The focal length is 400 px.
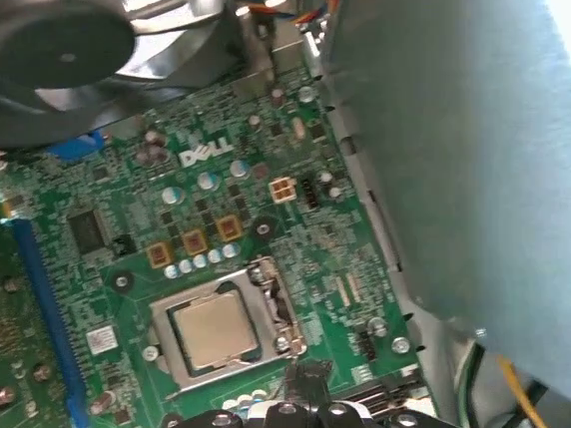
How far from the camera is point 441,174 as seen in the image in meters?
0.12

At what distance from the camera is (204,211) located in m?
0.20

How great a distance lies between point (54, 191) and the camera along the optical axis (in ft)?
0.64

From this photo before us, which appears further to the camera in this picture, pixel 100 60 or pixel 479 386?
pixel 479 386

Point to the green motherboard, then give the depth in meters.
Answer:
(111, 221), 0.195 meters

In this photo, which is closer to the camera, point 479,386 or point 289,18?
point 289,18

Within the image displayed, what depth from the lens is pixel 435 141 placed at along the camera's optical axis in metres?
0.11

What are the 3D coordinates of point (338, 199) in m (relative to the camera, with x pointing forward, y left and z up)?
(0.196, -0.026, 0.007)

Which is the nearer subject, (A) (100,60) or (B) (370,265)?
(A) (100,60)

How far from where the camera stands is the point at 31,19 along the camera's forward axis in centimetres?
8.5

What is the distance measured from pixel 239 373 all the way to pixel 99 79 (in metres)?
0.15

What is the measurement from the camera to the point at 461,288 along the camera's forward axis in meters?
0.13

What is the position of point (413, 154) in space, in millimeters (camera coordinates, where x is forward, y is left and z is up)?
(134, -43, 20)

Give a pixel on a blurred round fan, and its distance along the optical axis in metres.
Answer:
[61,41], 0.094 metres

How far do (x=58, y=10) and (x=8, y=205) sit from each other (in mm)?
140

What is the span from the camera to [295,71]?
7.80 inches

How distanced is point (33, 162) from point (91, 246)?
0.05 meters

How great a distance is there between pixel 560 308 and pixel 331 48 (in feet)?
0.48

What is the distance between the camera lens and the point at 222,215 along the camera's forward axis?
19.5 centimetres

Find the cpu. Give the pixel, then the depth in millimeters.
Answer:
(215, 331), 188 millimeters

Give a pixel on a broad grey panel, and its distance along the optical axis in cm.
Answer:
(459, 141), 9.9 cm
